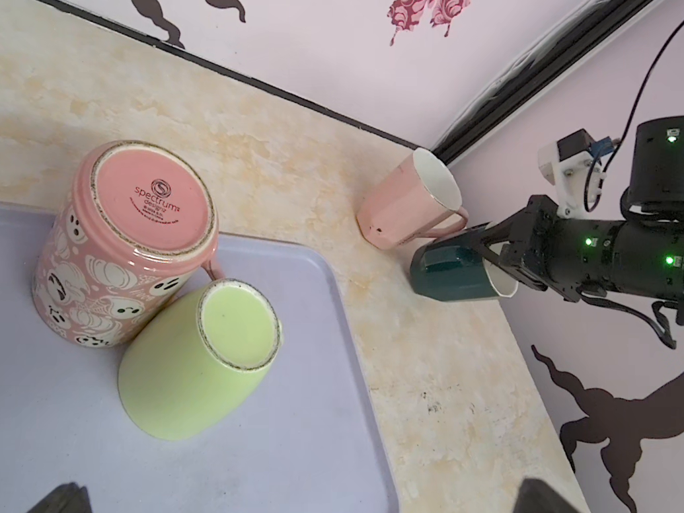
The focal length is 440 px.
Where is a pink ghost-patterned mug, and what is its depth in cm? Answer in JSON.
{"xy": [133, 237], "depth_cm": 23.6}
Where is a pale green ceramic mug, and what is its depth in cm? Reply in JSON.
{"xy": [199, 355], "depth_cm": 24.9}
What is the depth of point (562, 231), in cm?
39.6
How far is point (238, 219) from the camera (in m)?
0.458
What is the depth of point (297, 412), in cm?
39.0
